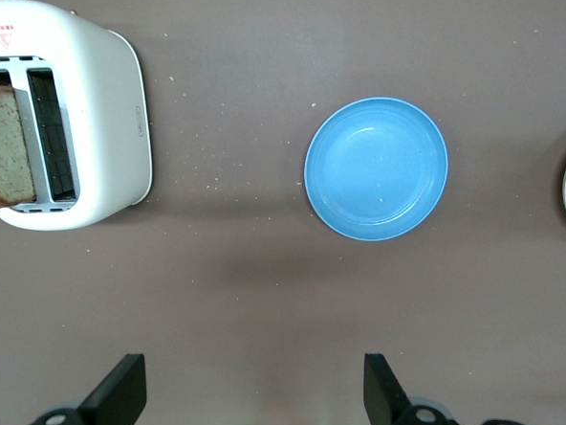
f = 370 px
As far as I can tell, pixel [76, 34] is 0.35 m from the camera.
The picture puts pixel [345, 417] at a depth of 0.64 m.
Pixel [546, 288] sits 0.58 m from the camera.
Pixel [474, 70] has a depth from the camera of 0.50 m.
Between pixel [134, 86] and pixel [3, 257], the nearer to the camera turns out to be pixel [134, 86].
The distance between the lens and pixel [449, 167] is 0.54 m.
